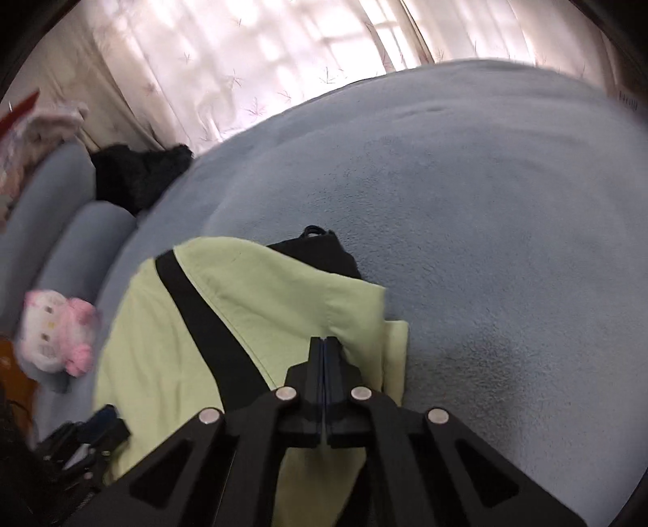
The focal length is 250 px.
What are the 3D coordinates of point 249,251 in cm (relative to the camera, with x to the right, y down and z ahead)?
(-4.6, -1.7, 14.6)

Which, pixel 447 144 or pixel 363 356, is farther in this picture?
pixel 447 144

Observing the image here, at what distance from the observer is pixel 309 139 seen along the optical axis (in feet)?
1.13

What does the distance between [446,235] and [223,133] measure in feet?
2.94

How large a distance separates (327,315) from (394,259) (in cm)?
6.6

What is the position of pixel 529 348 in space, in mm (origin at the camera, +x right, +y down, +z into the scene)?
(102, 35, 89)

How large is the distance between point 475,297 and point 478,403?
0.188 feet

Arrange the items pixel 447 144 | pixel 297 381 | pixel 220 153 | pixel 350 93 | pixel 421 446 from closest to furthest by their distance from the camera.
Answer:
pixel 421 446
pixel 297 381
pixel 447 144
pixel 350 93
pixel 220 153

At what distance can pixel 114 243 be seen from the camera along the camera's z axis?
499mm

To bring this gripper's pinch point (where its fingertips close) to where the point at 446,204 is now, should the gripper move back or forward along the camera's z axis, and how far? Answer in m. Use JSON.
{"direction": "forward", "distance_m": 0.032}

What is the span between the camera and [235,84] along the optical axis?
59.8 centimetres

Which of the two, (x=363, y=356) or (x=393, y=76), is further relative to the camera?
(x=393, y=76)

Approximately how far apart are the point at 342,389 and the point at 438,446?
3.9 cm

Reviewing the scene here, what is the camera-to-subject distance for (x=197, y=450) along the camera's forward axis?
0.05 meters

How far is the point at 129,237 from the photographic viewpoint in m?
0.56

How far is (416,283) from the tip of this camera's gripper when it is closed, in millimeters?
63

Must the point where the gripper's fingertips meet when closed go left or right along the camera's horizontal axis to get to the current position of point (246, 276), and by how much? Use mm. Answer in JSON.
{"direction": "left", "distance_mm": 48}

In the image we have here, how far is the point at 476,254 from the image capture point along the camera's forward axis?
131 mm

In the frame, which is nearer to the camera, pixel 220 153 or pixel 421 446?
pixel 421 446

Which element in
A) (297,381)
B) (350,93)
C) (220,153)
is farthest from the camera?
(220,153)

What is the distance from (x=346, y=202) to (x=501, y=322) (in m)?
0.15

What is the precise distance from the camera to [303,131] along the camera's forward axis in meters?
0.39

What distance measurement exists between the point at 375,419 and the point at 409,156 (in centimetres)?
22.8

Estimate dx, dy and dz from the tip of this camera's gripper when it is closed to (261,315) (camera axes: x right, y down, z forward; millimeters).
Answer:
(-36, -16, 5)

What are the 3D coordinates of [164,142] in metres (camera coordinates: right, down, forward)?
(-0.650, -0.551, 0.738)

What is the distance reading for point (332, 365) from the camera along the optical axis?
0.09 metres

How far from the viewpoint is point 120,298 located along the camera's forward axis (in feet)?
1.09
